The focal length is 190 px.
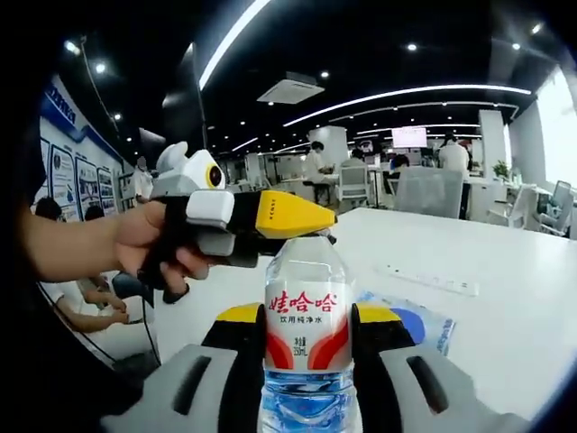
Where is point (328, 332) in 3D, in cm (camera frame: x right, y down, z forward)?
(1.3, 5.8, 8.6)

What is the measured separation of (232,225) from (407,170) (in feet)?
4.089

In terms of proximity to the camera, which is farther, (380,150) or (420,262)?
(380,150)

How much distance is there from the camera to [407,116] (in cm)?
453.6

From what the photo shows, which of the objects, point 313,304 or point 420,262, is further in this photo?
point 420,262

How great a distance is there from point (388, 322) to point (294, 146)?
6.063 meters

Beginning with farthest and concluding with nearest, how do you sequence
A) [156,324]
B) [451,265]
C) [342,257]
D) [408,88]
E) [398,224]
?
[408,88]
[398,224]
[342,257]
[451,265]
[156,324]

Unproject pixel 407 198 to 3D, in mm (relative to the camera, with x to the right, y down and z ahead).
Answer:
(647, -139, 1073)

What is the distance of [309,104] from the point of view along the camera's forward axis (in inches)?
167.18

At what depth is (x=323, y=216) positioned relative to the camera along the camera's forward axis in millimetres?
106

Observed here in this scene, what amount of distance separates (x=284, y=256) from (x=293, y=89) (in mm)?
3691

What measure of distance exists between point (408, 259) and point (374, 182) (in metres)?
3.051

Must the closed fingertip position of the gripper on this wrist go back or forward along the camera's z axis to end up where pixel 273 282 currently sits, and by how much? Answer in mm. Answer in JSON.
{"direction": "back", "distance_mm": 27}

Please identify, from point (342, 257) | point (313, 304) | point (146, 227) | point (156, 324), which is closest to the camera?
point (313, 304)

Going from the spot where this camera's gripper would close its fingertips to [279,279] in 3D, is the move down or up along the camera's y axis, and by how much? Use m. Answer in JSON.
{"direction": "up", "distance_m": 0.023}

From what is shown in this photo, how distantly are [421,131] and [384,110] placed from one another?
2610mm

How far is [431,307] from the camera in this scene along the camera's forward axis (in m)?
0.315

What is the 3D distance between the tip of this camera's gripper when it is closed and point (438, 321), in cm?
30.5

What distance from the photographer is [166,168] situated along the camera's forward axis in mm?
151

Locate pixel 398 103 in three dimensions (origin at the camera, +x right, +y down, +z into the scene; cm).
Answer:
(249.8, -307.8, 388.7)

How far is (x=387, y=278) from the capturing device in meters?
0.457

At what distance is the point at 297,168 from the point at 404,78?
3799mm

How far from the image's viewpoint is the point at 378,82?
3.027 metres

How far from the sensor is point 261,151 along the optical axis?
18.920 feet

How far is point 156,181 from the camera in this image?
14.6 centimetres

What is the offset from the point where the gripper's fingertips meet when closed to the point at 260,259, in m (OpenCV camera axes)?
(-0.171, 0.087, 0.546)

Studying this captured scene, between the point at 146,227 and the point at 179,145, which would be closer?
the point at 146,227
